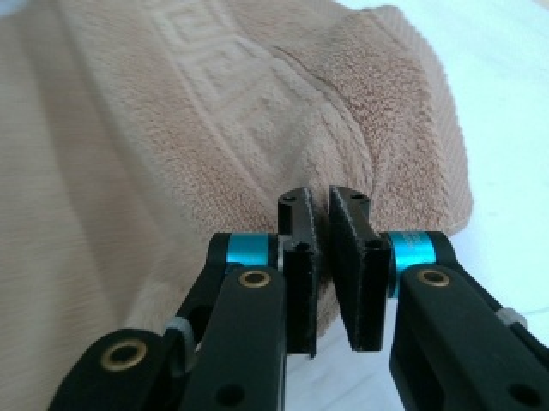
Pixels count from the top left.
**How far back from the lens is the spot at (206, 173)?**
About 16.5 cm from the camera.

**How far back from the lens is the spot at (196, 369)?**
About 5.2 cm from the camera.

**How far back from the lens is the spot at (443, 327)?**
About 5.8 cm from the camera.

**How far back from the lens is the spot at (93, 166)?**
About 21.9 cm from the camera.

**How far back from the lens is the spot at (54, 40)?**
About 28.0 cm from the camera.

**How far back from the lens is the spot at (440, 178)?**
About 15.4 cm from the camera.

